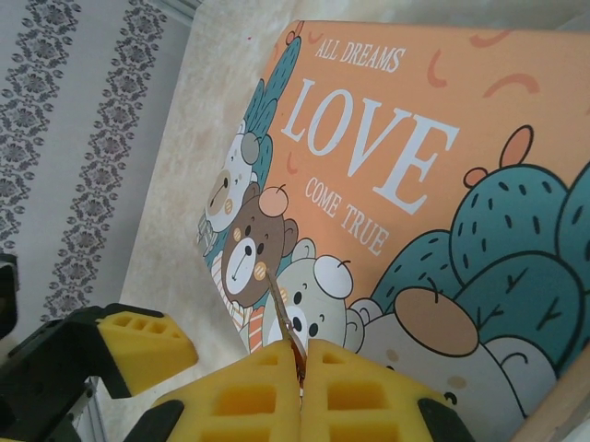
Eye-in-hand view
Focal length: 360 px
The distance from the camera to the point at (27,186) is 0.601 m.
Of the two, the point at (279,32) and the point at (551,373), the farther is the point at (279,32).
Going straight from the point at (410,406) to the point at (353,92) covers 0.099 m.
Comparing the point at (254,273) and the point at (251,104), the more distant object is the point at (251,104).
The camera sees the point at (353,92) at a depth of 0.124 m.
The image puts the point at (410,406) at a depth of 0.062 m.
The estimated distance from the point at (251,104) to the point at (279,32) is 0.206 m.
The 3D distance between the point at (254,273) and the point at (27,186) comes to 0.631 m.
